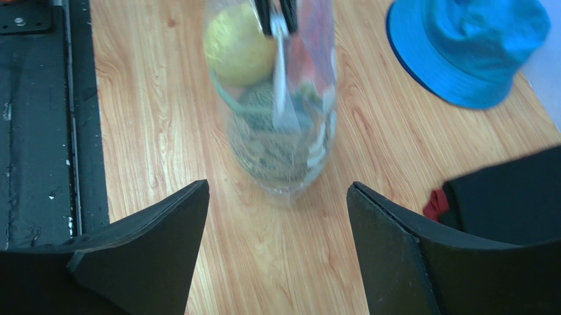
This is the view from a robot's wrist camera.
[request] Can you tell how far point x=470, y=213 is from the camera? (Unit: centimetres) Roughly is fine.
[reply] 36 cm
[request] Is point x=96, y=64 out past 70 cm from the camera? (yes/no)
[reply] No
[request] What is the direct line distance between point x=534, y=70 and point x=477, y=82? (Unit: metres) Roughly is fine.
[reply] 0.15 m
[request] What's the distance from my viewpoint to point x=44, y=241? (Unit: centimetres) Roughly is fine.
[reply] 32 cm
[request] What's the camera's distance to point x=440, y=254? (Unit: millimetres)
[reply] 62 mm
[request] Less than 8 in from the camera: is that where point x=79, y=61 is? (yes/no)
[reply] No
